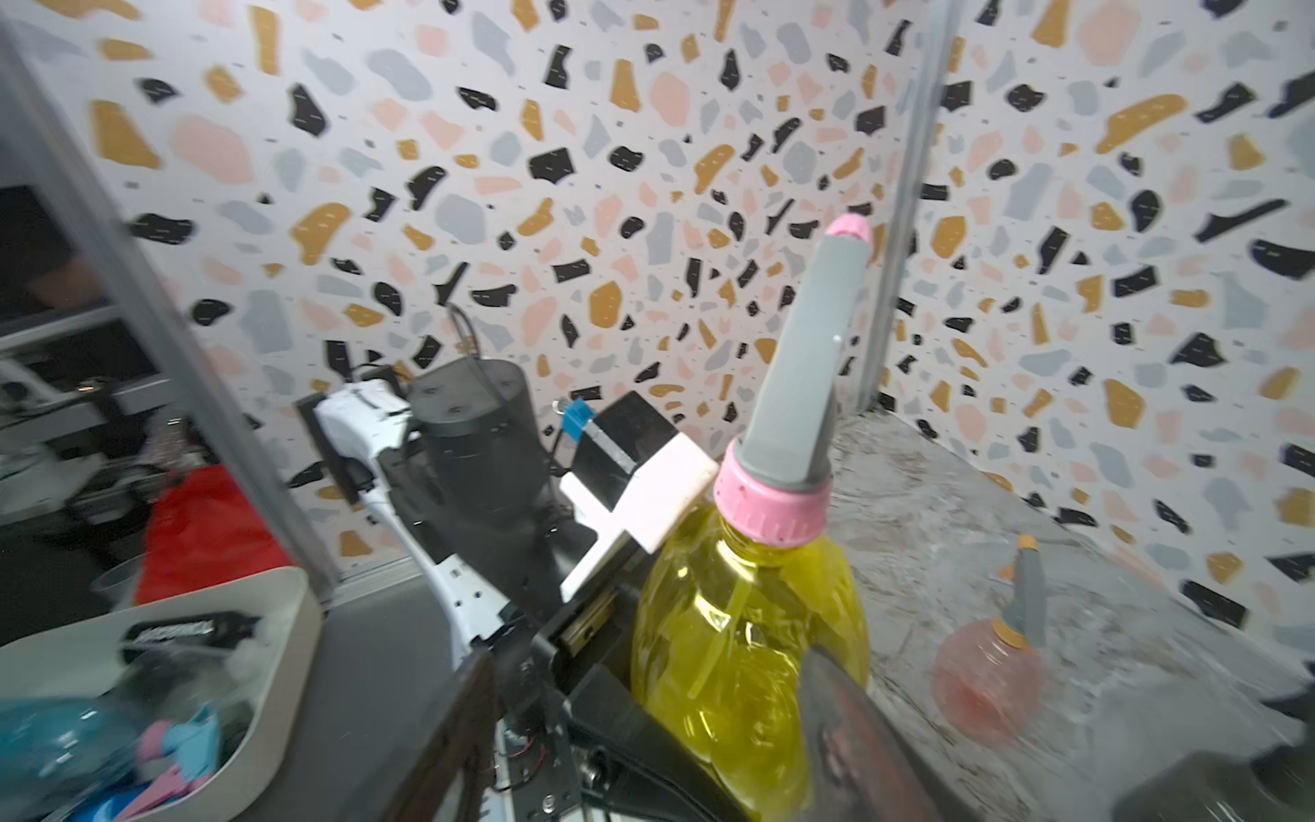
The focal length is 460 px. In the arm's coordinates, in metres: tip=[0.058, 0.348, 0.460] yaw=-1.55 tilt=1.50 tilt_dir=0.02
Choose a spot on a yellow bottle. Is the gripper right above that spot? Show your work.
Yellow bottle: at (750, 594)
Spot straight below the gripper: below the image
Error right in the image ≈ 0.028 m
Error up in the image ≈ 0.032 m
Image right, in the arm's axes = (cos(yaw), sin(yaw)) = (cos(-1.55), sin(-1.55)) = (0.021, -1.000)
Image up, in the arm's axes = (-sin(yaw), cos(yaw)) = (1.000, 0.021)
Move = error right · image right + error up · image up = 0.028 · (0.021, -1.000) + 0.032 · (1.000, 0.021) = (0.033, -0.027) m
Goal = tip + move = (0.058, 0.348) + (0.033, -0.027) = (0.091, 0.321) m
Length of the move = √(0.033² + (-0.027)²) = 0.043 m
Lined up (within 0.02 m)? 0.043 ≥ 0.02, so no
